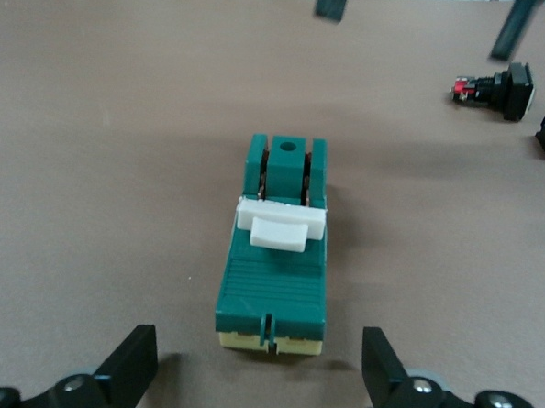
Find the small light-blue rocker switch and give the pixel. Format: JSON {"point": null}
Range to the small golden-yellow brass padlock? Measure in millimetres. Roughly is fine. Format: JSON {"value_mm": null}
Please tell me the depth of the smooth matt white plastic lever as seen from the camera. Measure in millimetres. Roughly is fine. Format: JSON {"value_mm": 156}
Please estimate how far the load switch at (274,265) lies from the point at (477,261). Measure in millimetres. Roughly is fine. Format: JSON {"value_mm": 121}
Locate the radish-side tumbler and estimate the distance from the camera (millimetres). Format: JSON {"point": null, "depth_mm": null}
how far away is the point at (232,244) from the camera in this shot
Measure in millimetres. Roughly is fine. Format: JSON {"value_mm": 163}
